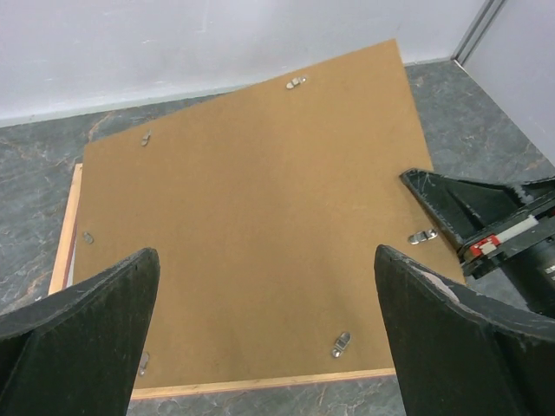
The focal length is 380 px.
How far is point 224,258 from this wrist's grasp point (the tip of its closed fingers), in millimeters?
220

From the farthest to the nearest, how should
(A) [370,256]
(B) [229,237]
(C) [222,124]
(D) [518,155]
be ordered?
(D) [518,155] → (C) [222,124] → (B) [229,237] → (A) [370,256]

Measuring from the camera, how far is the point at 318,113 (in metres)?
0.373

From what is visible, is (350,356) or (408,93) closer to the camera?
(350,356)

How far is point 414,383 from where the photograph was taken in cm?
11.0

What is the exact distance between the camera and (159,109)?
0.671 meters

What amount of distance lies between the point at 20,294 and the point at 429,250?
485mm

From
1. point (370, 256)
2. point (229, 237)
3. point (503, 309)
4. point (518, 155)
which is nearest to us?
point (503, 309)

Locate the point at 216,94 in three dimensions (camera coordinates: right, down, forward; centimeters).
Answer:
(-11.7, -21.5, 71.0)

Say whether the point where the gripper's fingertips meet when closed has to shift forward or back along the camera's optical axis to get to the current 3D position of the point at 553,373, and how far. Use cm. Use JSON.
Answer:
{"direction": "back", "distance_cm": 9.3}

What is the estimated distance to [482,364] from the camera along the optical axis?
7.4 centimetres

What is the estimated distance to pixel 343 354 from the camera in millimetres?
298

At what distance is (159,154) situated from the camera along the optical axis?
1.433ft

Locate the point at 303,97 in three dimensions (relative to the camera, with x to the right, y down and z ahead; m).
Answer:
(0.026, -0.113, 0.385)

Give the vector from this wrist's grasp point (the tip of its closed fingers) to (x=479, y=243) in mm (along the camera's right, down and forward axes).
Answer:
(149, 6, 118)

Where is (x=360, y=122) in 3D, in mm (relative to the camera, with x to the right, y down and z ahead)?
(78, -80, 354)

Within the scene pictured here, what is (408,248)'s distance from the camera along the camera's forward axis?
1.004ft

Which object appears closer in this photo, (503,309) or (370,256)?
(503,309)

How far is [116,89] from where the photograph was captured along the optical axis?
65.9 centimetres

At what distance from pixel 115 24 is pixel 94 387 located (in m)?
0.617

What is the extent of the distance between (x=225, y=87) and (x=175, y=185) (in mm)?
383

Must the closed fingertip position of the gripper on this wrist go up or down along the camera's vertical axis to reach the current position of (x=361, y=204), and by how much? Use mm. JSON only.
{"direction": "up", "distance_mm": 23}

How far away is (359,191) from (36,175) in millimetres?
497

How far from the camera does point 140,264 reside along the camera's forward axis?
126mm

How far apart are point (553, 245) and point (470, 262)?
53mm

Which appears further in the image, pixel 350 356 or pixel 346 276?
pixel 346 276

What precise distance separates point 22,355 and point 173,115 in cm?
41.4
